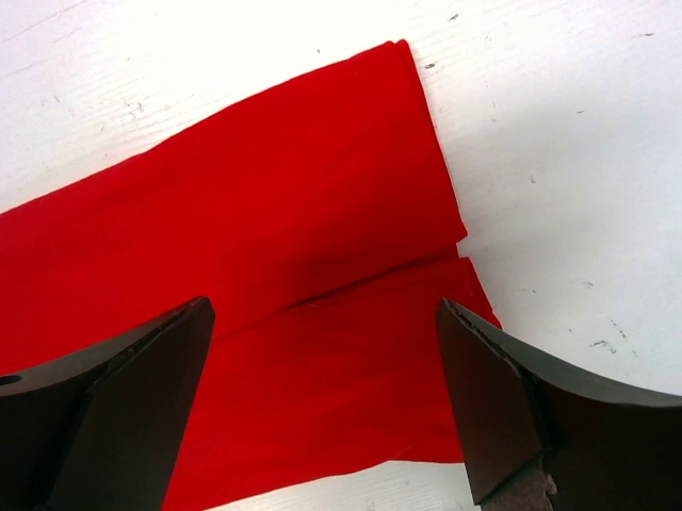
- depth from camera for the strip @ x=266, y=298
(in centimeters)
- 22.9 cm
- Camera distance of the surface at x=118, y=310? (in centimeters)
- 23.6 cm
- Estimate the distance that separates the strip @ x=266, y=298 and the surface at x=582, y=144. (in centimeters)
- 17.7 cm
- How far off is the surface at x=582, y=144 from whoever took this picture? (in centimeters)
- 19.8 cm
- distance from camera to the surface at x=489, y=102? (in centimeters)
- 19.4 cm
